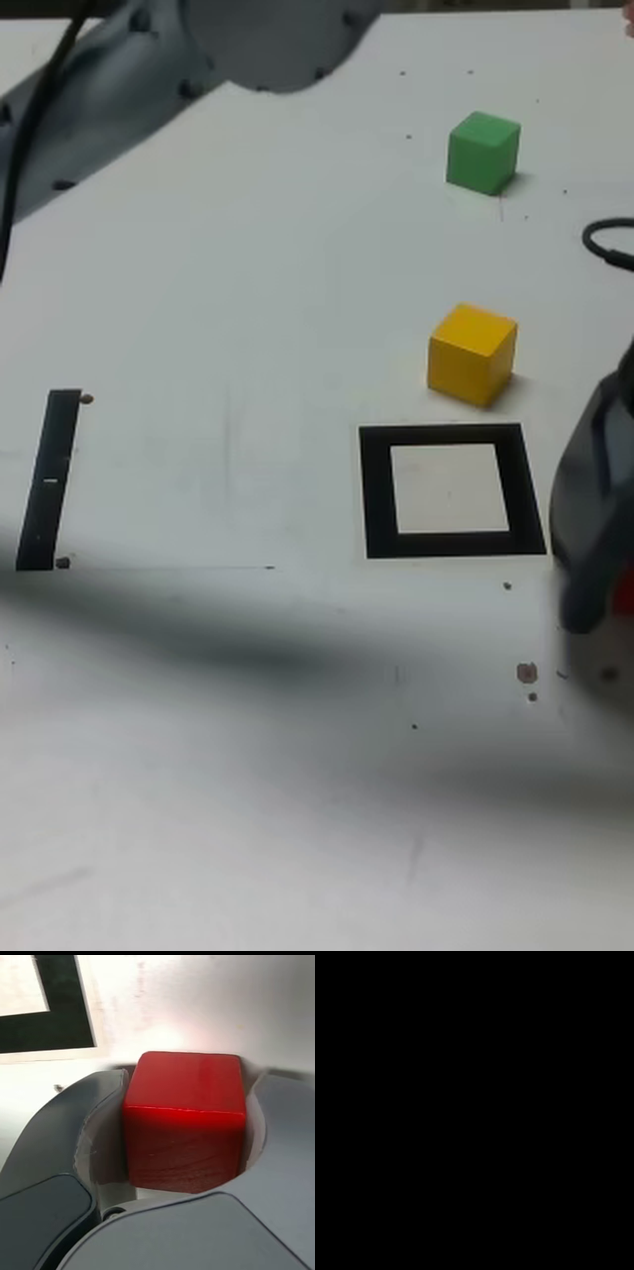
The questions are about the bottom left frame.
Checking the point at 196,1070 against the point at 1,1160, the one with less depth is the point at 196,1070.
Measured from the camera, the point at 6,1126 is 17.9 centimeters away.
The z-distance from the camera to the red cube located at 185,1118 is 10.7 centimeters.
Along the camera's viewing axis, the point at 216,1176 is 12.0 centimeters out.
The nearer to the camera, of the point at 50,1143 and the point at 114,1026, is the point at 50,1143.
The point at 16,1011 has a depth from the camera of 13.6 centimeters.
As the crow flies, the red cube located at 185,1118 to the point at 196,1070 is 2.5 centimeters.
